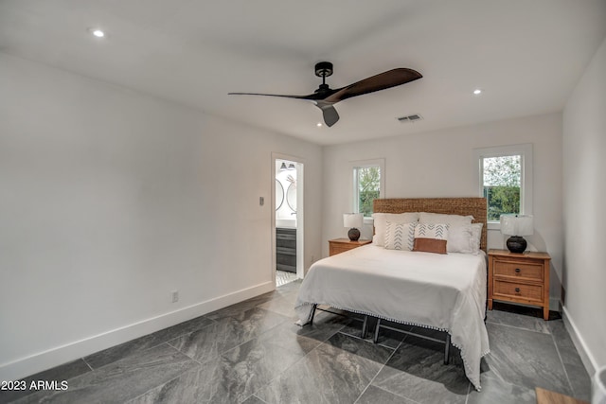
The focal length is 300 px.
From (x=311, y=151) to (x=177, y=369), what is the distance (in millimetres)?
4004

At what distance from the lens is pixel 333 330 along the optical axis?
124 inches

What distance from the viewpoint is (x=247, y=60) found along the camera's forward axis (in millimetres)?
2395

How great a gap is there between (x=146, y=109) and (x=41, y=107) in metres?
0.86

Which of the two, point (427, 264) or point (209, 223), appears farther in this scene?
point (209, 223)

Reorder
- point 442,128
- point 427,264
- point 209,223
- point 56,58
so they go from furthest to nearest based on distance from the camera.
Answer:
point 442,128
point 209,223
point 427,264
point 56,58

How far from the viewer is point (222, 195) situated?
3.88 m

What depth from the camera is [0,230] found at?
226 cm

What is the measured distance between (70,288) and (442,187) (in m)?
4.72

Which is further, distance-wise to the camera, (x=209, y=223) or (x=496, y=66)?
(x=209, y=223)

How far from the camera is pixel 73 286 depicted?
260 cm

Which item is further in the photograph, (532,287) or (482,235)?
(482,235)

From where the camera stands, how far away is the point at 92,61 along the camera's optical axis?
2418 millimetres

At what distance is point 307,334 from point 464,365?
1448mm

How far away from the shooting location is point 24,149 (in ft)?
7.79

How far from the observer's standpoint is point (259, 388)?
219 centimetres

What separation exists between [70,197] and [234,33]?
6.58 ft

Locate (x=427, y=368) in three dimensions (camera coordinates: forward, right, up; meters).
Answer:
(2.45, 1.03, -1.38)

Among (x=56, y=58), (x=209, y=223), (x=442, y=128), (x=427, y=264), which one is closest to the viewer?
(x=56, y=58)

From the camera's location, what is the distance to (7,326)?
2275 millimetres

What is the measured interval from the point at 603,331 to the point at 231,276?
362cm

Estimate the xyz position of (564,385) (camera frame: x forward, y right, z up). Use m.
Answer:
(2.19, 1.94, -1.36)

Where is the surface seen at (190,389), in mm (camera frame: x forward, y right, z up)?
(2186, -828, -1383)
